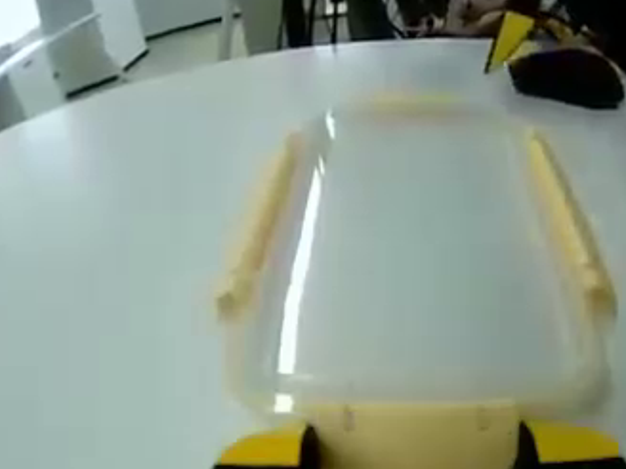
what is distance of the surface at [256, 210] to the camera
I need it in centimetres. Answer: 19.1 centimetres.
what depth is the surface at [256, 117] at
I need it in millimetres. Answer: 293 millimetres.
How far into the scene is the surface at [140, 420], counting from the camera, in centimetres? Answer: 13.7 centimetres.
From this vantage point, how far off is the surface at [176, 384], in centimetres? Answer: 14.6 centimetres.
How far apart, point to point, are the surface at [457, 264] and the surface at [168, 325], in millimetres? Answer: 128 millimetres.
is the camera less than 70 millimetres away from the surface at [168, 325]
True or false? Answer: False.
